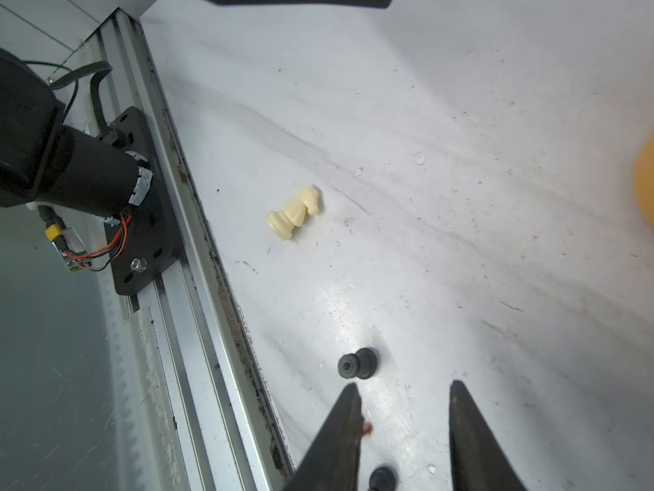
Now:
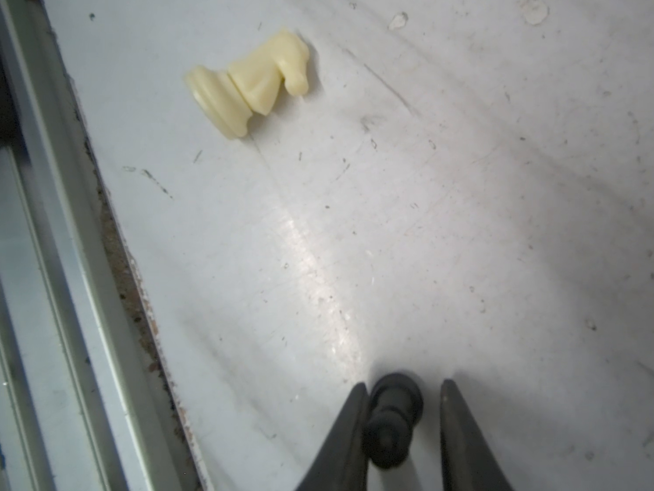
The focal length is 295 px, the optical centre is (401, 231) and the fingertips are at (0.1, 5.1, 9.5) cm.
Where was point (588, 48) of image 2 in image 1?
[445, 171]
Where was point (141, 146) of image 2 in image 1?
[242, 250]
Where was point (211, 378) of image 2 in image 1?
[278, 363]
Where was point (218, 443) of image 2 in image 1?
[283, 397]
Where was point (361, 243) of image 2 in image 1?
[348, 281]
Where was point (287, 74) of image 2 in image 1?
[308, 206]
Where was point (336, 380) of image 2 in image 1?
[339, 354]
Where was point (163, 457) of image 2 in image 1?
[255, 410]
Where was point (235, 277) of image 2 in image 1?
[288, 308]
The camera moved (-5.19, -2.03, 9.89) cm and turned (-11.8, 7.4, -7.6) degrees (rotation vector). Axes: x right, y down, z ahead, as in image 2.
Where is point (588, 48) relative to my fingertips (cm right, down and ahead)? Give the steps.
In image 1: (445, 171)
Lens distortion: small
Without the rotation = (445, 171) rotated by (11.8, -7.4, 7.6) degrees = (420, 110)
Shift in x = 420 − 588 = -168 px
Pixels from centre = 420 − 401 = 19 px
Depth = (focal length × move right − pixels from centre × move ahead) ÷ shift = (295 × (-5.19) − 19 × 9.89) ÷ (-168) = (-1531.05 − 187.91) ÷ (-168) = -1718.96 ÷ (-168) = 10.2 cm
Right of the camera ≈ 6.5 cm
Down from the camera ≈ -5.9 cm
From the fingertips = (right, down, depth) − fingertips = (6.5, -5.9, 10.2) − (0.1, 5.1, 9.5) = (6.4, -11.0, 0.7) cm
Between the fingers? no
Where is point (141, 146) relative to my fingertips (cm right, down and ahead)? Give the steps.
In image 1: (242, 250)
Lens distortion: small
Without the rotation = (242, 250) rotated by (11.8, -7.4, 7.6) degrees = (189, 162)
Shift in x = 189 − 141 = 48 px
Pixels from centre = 189 − 401 = -212 px
Depth = (focal length × move right − pixels from centre × move ahead) ÷ shift = (295 × (-5.19) − (-212) × 9.89) ÷ 48 = (-1531.05 − (-2096.68)) ÷ 48 = 565.63 ÷ 48 = 11.8 cm
Right of the camera ≈ -10.4 cm
Down from the camera ≈ -3.2 cm
From the fingertips = (right, down, depth) − fingertips = (-10.4, -3.2, 11.8) − (0.1, 5.1, 9.5) = (-10.5, -8.3, 2.3) cm
Between the fingers? no
